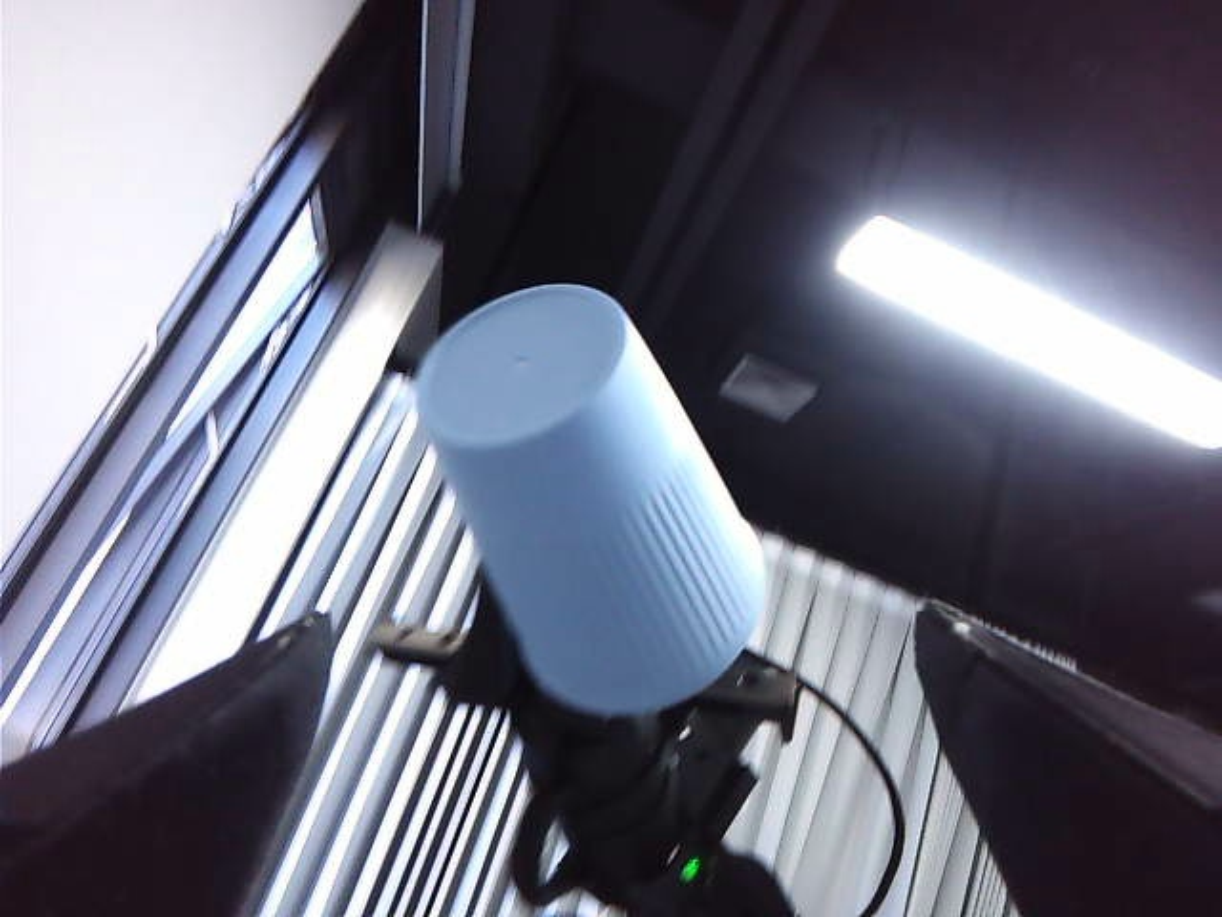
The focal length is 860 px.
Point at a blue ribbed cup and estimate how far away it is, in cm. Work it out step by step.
Position in the image: (613, 535)
Edges: (510, 294), (682, 698)
Apparent size = √((682 − 510)² + (698 − 294)²) = 439 px
Actual size ≈ 12.9 cm
Distance from the camera = focal length × actual size / apparent size = 860 × 12.9 / 439 = 25.3 cm
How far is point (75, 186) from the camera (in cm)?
111.7
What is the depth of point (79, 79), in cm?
104.0
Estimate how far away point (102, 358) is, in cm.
135.3
